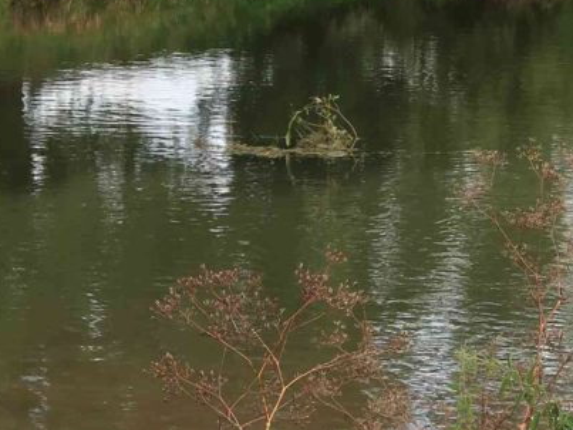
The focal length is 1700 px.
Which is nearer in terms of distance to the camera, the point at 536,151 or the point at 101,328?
the point at 536,151

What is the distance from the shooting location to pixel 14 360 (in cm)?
1157

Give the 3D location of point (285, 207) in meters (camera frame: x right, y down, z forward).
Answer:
(-0.01, -0.08, 16.13)

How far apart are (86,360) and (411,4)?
880 inches

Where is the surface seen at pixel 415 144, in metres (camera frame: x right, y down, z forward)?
(1.46, -0.80, 19.31)

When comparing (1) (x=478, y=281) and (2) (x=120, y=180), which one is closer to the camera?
(1) (x=478, y=281)

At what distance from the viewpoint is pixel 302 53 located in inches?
1038

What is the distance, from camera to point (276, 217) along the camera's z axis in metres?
15.7

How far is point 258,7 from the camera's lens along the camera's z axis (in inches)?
1255

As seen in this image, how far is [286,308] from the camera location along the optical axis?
1289 centimetres

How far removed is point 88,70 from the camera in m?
24.3

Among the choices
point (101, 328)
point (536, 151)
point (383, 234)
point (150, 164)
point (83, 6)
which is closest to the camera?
point (536, 151)

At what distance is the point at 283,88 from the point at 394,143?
3.84 metres

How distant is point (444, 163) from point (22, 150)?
15.2ft

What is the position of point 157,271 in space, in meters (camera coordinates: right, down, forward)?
(-1.05, 0.46, 13.82)

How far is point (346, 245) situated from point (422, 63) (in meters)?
11.3

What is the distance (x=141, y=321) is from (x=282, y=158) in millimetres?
6188

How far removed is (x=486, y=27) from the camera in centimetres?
3000

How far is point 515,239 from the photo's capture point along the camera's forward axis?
48.6ft

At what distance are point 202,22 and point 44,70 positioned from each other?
624cm

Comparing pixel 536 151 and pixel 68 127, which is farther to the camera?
pixel 68 127

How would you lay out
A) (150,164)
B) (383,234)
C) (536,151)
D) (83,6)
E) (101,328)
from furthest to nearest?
(83,6) > (150,164) > (383,234) > (101,328) > (536,151)

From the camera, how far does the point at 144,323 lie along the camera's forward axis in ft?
40.9
